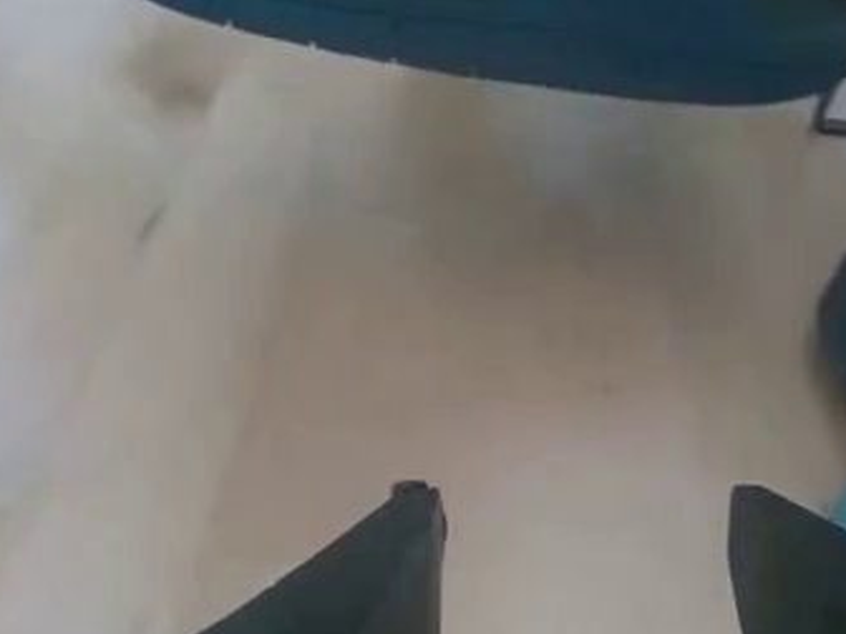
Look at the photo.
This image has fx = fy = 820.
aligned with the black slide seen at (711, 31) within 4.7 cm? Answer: no
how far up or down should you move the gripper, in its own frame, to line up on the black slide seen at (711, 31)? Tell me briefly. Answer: Go 7.6 cm up.
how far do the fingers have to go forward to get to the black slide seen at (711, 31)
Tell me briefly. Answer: 16.7 cm in the pointing direction.
